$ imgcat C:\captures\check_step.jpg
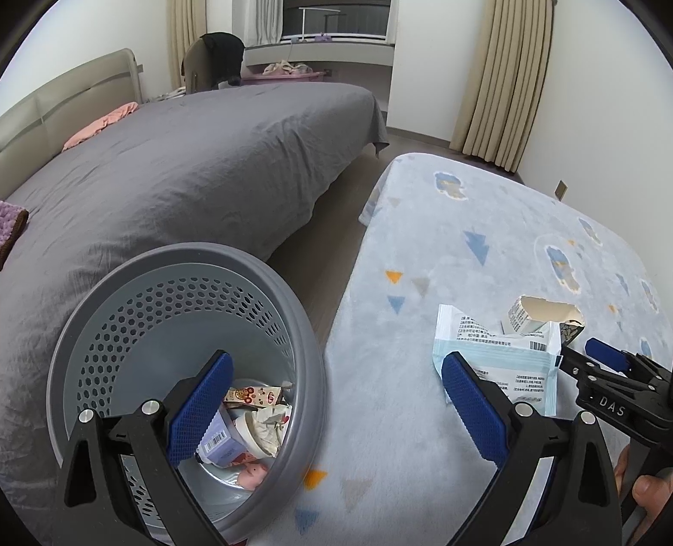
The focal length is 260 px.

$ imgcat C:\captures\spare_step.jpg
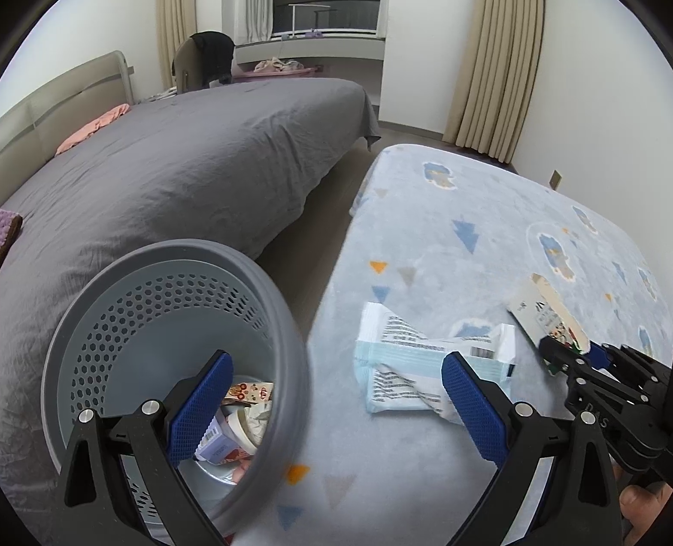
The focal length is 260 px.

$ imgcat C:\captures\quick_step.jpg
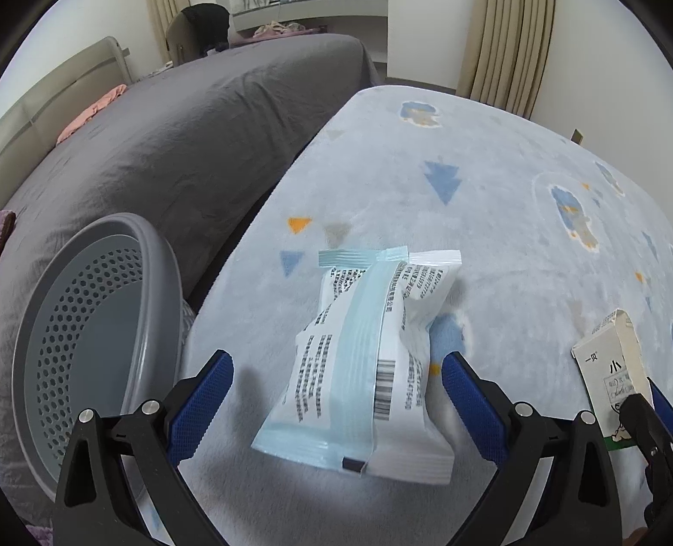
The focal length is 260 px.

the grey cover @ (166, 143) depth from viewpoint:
31.3 centimetres
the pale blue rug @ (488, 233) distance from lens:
16.0 centimetres
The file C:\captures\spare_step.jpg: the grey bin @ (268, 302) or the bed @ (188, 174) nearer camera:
the grey bin
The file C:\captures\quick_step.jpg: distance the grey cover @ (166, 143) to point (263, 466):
43.4 centimetres
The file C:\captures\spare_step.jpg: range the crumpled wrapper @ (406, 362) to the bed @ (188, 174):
40.6 centimetres
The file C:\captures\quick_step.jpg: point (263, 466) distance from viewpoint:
9.2 centimetres
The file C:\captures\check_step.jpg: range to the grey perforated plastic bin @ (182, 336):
28.4 centimetres
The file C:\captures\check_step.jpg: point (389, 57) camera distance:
150.0 centimetres
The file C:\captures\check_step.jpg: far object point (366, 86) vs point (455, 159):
point (366, 86)
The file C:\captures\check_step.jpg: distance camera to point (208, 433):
24.5 centimetres
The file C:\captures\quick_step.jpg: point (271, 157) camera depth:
55.0 centimetres
